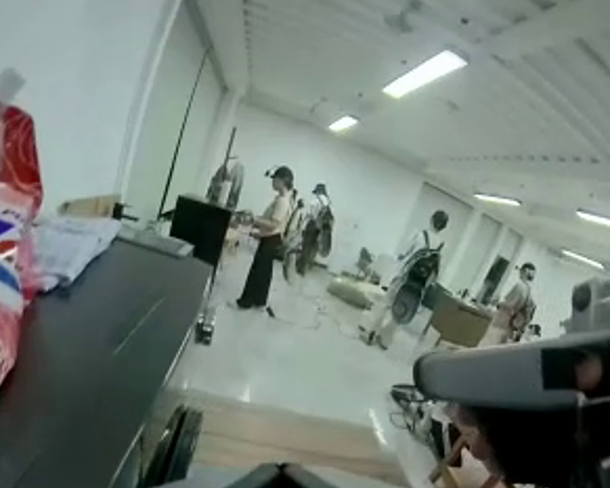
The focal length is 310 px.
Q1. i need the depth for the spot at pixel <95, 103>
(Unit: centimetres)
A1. 128.8 cm

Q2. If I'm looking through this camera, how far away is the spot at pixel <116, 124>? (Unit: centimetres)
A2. 158.2 cm

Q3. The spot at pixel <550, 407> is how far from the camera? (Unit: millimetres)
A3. 108 mm

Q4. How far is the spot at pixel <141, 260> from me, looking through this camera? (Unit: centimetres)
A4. 45.6 cm

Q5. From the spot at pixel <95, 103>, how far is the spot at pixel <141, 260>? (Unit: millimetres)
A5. 1299 mm

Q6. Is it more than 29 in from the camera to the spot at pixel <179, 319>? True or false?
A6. false

